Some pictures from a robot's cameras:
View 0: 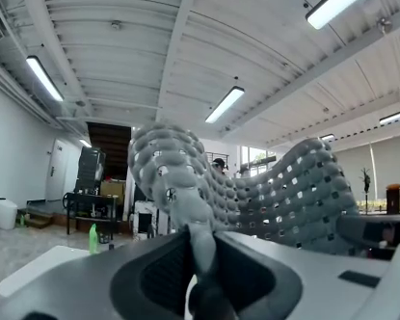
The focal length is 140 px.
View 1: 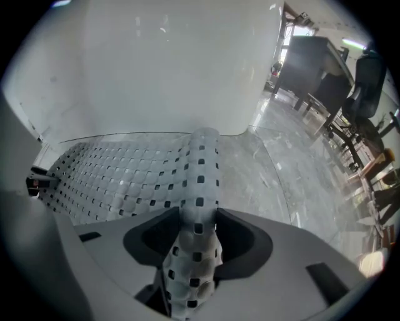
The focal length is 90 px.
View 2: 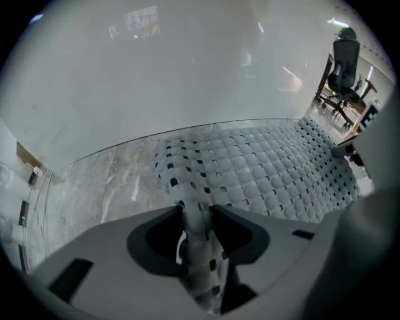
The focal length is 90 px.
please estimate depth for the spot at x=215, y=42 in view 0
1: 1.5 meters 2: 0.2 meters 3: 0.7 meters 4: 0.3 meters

1

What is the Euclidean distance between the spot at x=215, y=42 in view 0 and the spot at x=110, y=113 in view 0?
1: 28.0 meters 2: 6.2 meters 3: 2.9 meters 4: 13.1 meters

3

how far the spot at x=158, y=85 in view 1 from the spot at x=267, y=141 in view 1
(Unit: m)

0.3 meters

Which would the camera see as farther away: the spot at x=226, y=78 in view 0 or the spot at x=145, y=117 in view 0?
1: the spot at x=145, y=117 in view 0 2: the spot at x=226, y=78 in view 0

1

